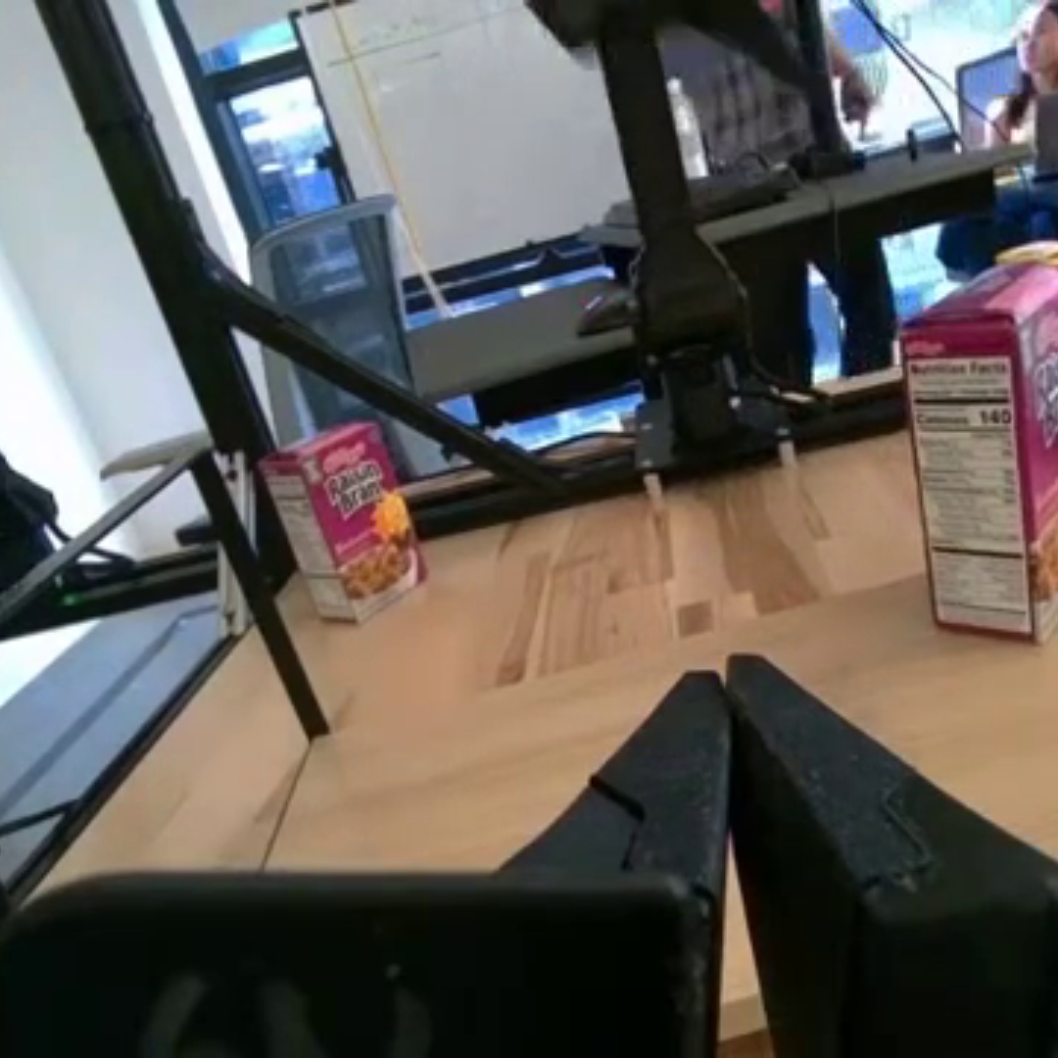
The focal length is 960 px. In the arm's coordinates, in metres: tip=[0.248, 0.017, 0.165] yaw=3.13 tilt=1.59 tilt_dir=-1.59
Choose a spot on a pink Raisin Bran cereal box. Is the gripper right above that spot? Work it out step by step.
Pink Raisin Bran cereal box: pixel (1000, 339)
Spot straight below the gripper: below the picture
Offset right in the picture ≈ 0.111 m
Offset up in the picture ≈ 0.230 m
Picture right, in the arm's axes = (cos(yaw), sin(yaw)) = (cos(3.13), sin(3.13)) = (-1.000, 0.012)
Picture up, in the arm's axes = (-sin(yaw), cos(yaw)) = (-0.012, -1.000)
Move = offset right * picture right + offset up * picture up = 0.111 * (-1.000, 0.012) + 0.230 * (-0.012, -1.000) = (-0.114, -0.229) m
Target = tip + move = (0.248, 0.017) + (-0.114, -0.229) = (0.134, -0.212) m
Length of the move = sqrt((-0.114)^2 + (-0.229)^2) = 0.256 m
Lined up (within 0.02 m)? 0.256 >= 0.02, so no
